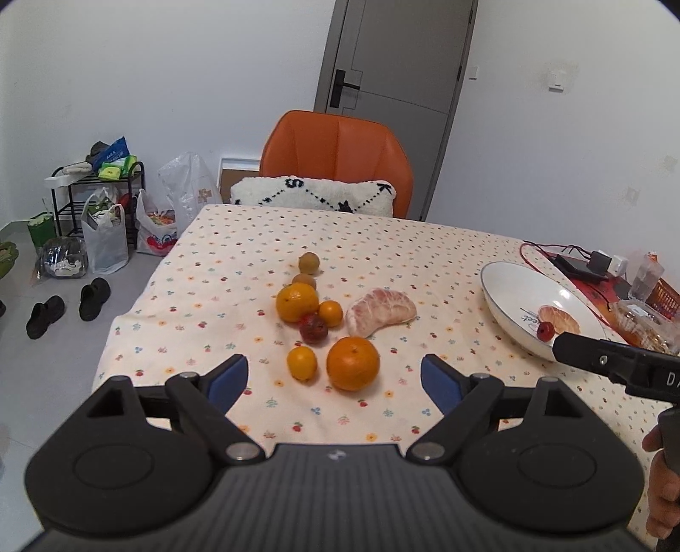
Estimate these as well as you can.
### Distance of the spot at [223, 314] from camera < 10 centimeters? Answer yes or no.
no

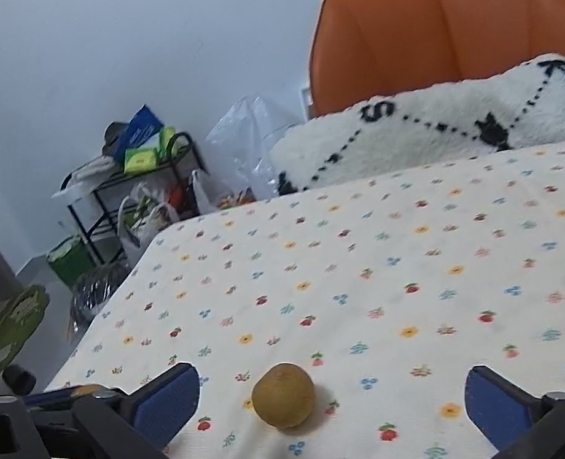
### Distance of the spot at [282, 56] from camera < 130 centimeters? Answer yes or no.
no

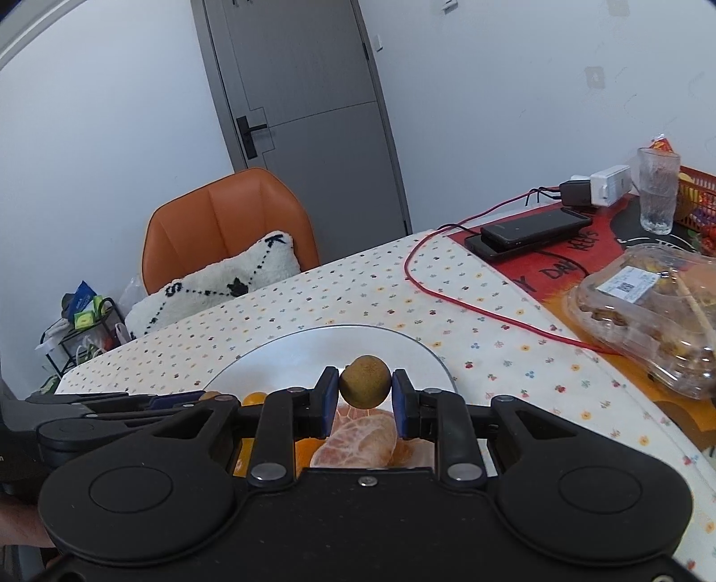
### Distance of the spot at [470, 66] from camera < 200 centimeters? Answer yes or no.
yes

